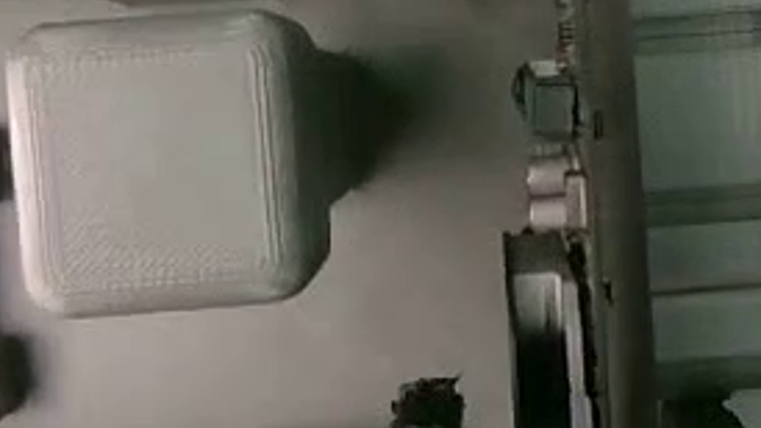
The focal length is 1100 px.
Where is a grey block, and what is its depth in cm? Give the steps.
Position in the image: (179, 159)
Edge pixels: (164, 19), (189, 307)
Size in pixels = sqrt((189 - 164)^2 + (307 - 19)^2) = 289 px
Physical size ≈ 2.8 cm
Depth = focal length * physical size / size in pixels = 1100 * 2.8 / 289 = 10.7 cm
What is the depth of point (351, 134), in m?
0.241
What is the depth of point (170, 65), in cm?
10.4
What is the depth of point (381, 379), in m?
0.246
